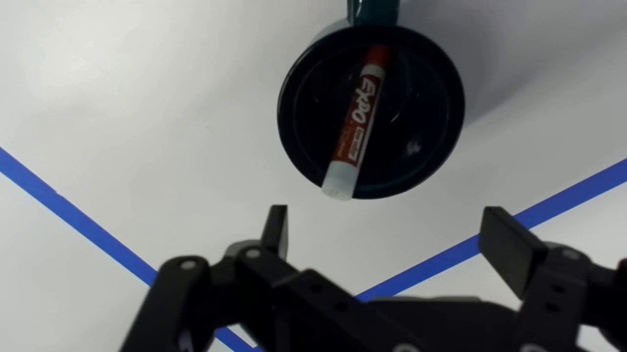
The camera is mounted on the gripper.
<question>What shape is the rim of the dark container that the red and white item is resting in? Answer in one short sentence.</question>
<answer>The rim is round.</answer>
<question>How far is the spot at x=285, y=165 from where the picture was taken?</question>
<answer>320 millimeters</answer>
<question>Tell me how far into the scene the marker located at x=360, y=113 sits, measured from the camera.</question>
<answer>218 millimeters</answer>
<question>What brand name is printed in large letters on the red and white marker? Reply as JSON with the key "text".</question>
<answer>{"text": "EXPO"}</answer>
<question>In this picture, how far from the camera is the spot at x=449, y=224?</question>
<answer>346 millimeters</answer>
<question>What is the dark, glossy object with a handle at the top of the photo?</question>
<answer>a mug</answer>
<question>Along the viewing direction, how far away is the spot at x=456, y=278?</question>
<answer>379 millimeters</answer>
